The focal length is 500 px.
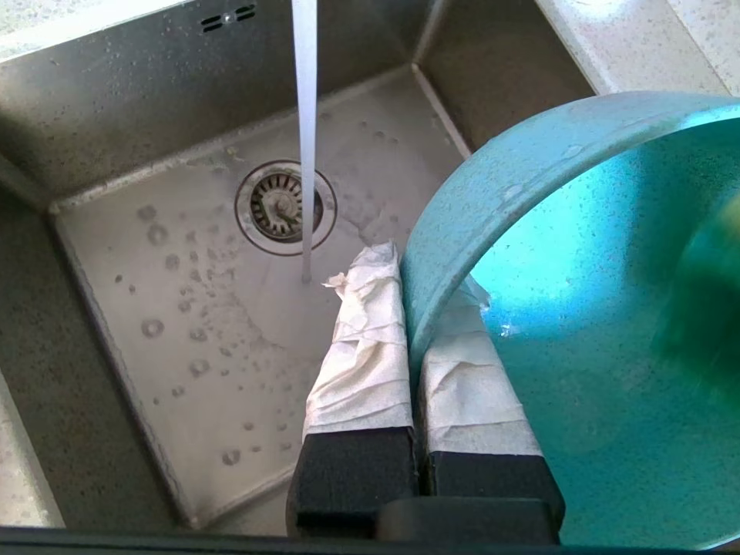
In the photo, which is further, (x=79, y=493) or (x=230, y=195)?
(x=230, y=195)

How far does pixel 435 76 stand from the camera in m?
0.647

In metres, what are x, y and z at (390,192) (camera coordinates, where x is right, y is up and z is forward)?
(0.024, 0.105, 0.620)

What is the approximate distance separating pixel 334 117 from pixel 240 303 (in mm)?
263

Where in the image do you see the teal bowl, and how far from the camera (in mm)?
[627, 371], 184 mm

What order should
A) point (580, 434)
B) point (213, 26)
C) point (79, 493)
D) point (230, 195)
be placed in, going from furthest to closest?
point (230, 195), point (213, 26), point (79, 493), point (580, 434)

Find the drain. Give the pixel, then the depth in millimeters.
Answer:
[284,206], 588 millimeters

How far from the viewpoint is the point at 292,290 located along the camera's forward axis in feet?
1.855

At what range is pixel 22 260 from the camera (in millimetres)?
428

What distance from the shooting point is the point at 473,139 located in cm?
62.6

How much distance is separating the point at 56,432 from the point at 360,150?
0.442m

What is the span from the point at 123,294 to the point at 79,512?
10.16 inches

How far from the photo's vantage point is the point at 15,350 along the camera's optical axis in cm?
34.4

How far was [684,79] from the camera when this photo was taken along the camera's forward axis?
1.490 feet

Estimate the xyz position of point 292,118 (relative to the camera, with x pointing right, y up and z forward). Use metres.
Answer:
(-0.096, 0.196, 0.615)

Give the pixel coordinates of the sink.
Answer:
[166, 307]

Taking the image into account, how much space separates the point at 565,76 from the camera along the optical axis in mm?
468

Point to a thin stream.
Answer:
[304,116]

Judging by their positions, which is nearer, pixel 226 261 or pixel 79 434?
pixel 79 434

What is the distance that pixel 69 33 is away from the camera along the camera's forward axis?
37.4 centimetres
